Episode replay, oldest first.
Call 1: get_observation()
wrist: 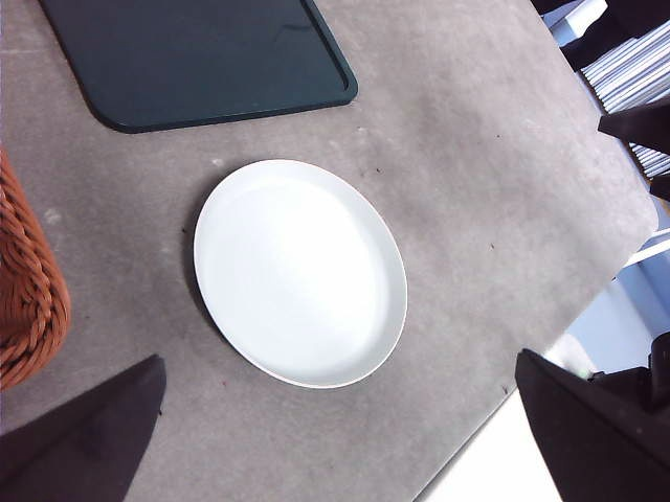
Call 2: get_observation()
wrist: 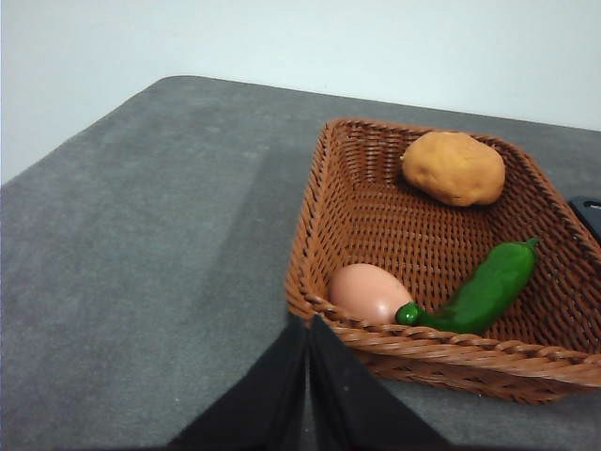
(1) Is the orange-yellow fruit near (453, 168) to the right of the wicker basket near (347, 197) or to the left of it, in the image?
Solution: Right.
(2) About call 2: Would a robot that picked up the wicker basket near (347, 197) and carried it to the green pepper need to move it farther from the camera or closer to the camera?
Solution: Closer.
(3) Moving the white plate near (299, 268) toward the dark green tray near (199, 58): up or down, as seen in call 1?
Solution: Up.
